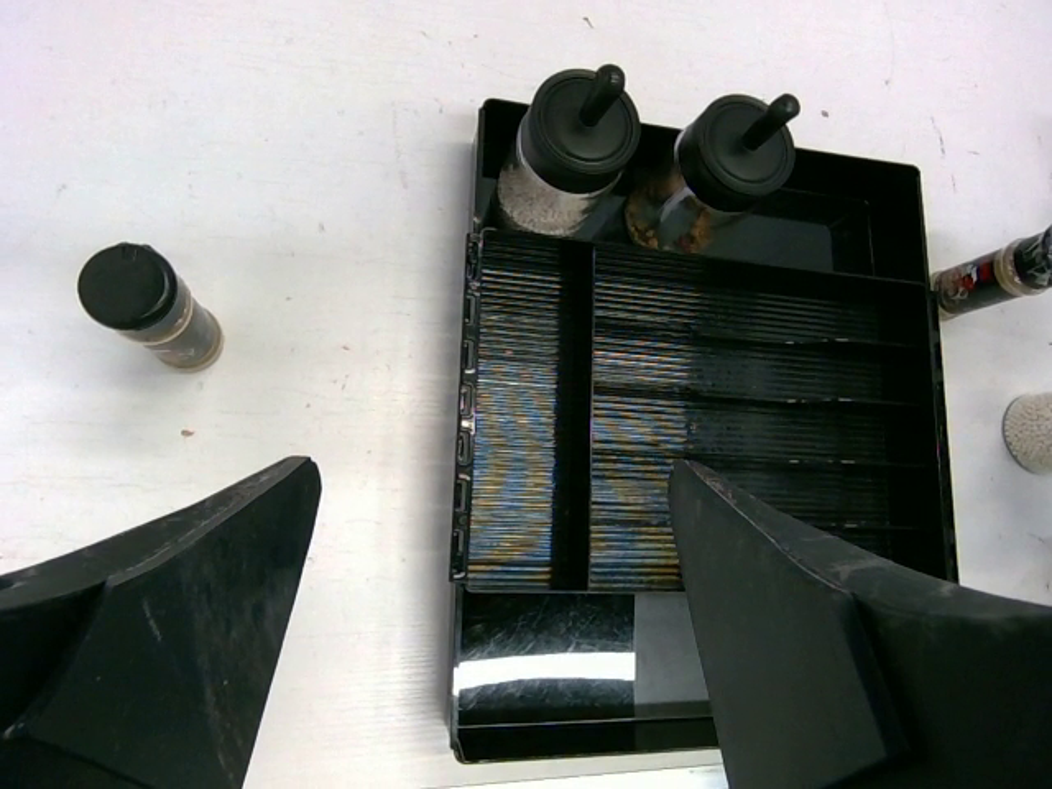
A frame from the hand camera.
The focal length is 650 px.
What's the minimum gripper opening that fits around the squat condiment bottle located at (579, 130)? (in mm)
~59 mm
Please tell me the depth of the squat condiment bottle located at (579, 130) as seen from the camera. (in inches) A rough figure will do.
~13 in
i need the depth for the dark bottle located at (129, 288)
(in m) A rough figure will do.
~0.29 m
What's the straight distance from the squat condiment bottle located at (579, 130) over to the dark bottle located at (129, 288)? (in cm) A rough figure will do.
~23 cm
